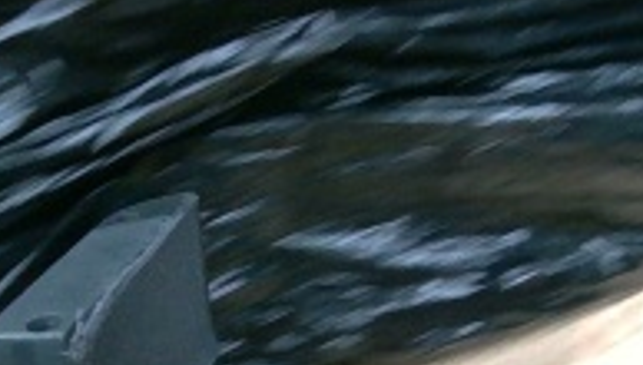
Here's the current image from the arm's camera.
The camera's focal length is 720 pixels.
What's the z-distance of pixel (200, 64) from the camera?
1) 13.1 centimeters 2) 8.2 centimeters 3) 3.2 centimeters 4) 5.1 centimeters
1
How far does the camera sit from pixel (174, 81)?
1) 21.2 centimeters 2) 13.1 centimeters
2
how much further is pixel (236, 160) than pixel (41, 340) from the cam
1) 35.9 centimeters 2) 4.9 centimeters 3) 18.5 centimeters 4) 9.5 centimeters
2
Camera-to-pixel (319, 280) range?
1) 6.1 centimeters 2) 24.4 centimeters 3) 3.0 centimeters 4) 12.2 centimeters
4
